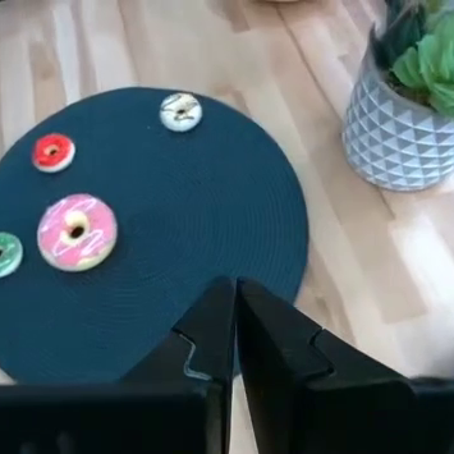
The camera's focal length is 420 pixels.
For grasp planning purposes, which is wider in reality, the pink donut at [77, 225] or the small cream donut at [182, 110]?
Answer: The pink donut
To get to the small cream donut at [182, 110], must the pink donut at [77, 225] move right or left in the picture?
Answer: Right
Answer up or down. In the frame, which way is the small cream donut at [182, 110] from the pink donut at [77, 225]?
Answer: Up
